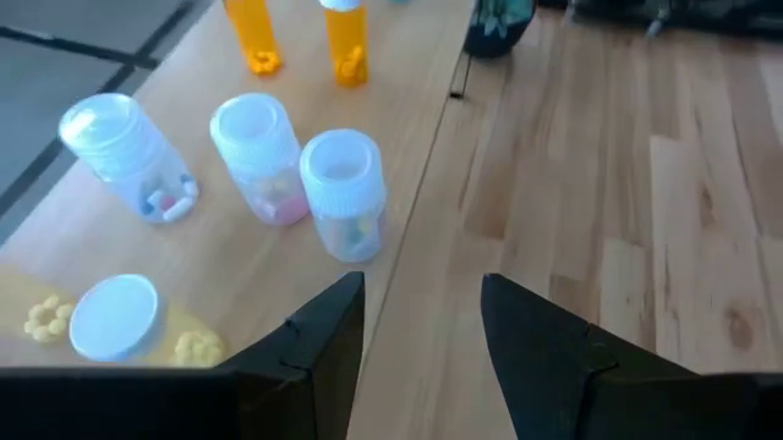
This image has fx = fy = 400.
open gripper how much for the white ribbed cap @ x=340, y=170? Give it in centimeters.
3.1 centimeters

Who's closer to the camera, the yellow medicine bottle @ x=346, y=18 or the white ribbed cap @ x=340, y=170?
The white ribbed cap

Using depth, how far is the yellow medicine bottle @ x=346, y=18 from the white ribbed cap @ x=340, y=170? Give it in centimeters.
11.2 centimeters

